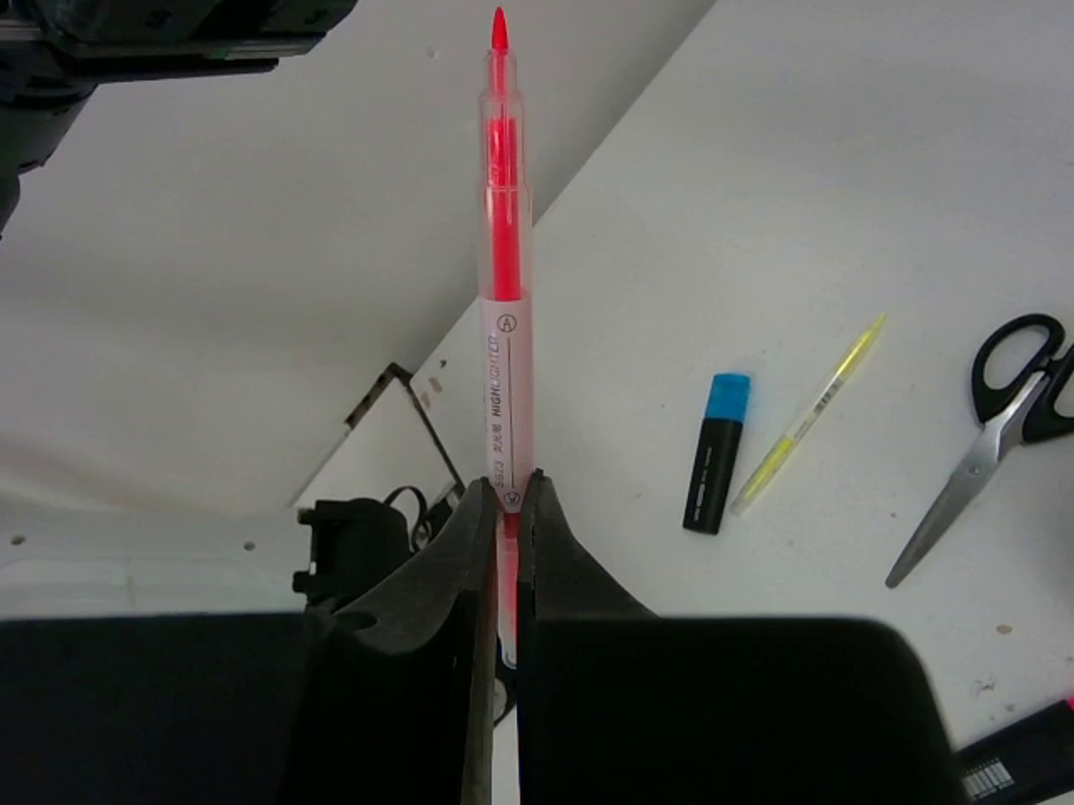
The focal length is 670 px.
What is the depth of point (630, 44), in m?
0.656
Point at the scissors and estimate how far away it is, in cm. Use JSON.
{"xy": [1016, 415], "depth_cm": 32.1}
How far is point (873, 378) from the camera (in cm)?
38.1
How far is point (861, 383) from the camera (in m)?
0.386
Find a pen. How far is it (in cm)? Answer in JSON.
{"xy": [792, 436], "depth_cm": 39.6}
